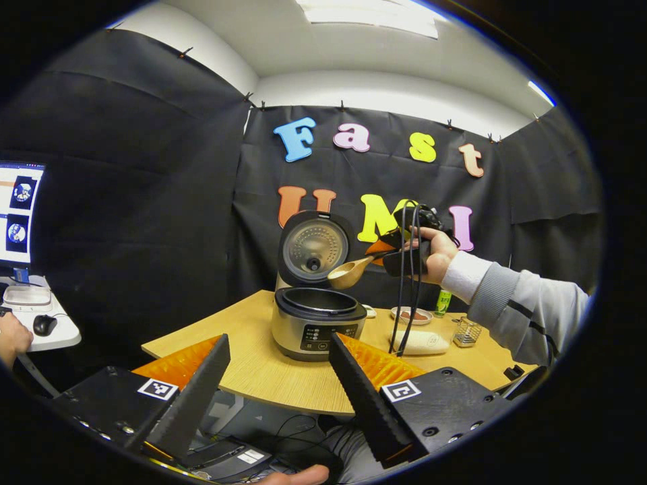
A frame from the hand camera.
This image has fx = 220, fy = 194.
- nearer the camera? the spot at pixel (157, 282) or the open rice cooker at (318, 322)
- the open rice cooker at (318, 322)
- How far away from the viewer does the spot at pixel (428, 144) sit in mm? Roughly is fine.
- 1170 mm
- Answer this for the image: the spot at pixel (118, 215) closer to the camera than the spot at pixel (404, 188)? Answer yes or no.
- yes
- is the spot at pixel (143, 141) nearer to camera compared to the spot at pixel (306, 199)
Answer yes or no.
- yes
